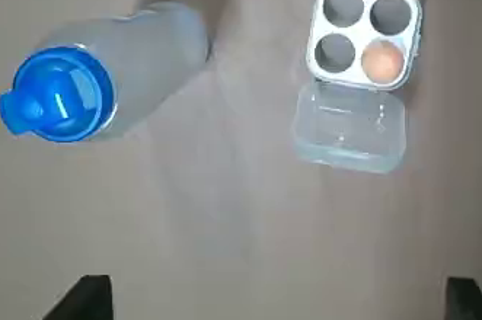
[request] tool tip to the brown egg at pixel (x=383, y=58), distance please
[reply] 41.0 cm
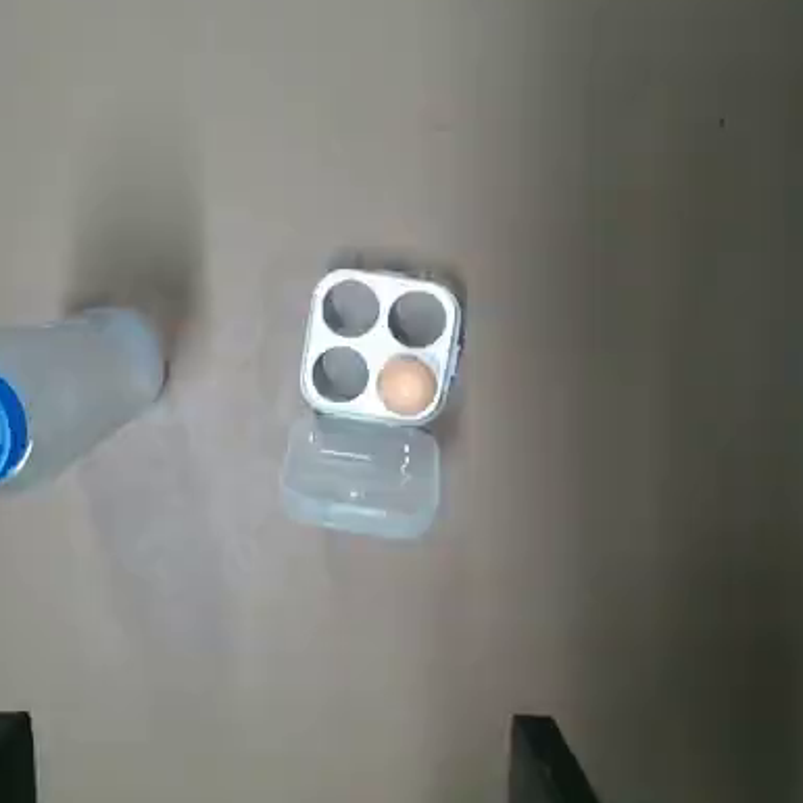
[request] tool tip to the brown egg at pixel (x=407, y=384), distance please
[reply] 42.3 cm
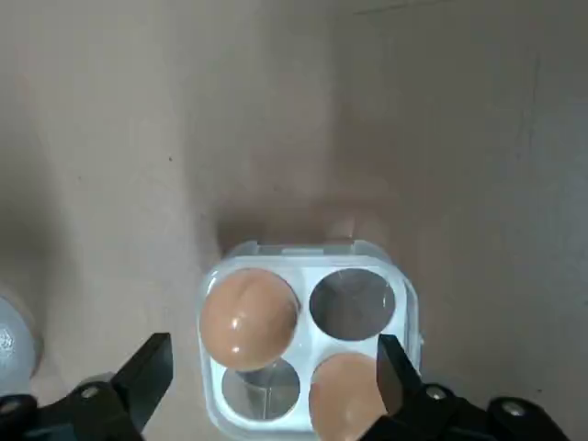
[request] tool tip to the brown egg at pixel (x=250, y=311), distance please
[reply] 2.0 cm
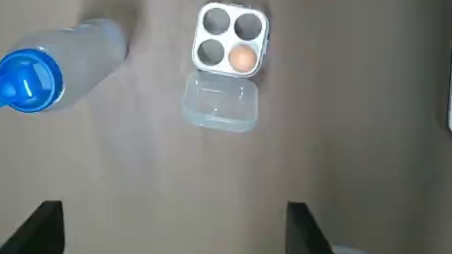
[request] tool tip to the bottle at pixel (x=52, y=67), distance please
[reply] 26.0 cm
